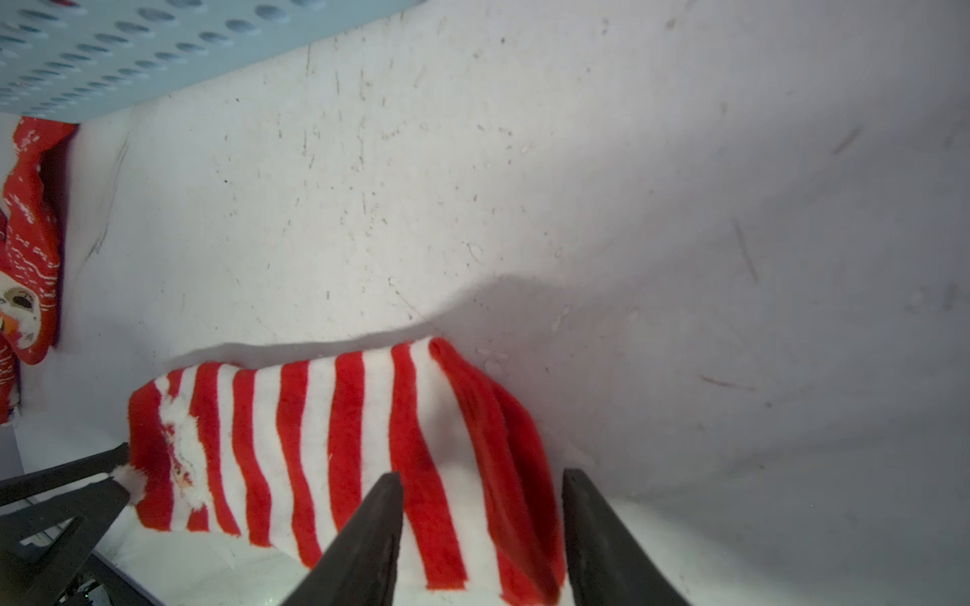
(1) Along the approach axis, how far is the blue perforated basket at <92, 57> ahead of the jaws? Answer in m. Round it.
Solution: Estimated 0.09 m.
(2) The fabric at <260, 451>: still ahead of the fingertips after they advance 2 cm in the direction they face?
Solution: yes
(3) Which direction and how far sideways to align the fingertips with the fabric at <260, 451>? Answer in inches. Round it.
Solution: From here, 4 in to the left.
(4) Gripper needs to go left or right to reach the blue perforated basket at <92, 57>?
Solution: Easy: left.
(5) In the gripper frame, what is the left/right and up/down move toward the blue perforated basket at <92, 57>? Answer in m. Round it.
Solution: It's 0.15 m to the left and 0.11 m up in the gripper's frame.
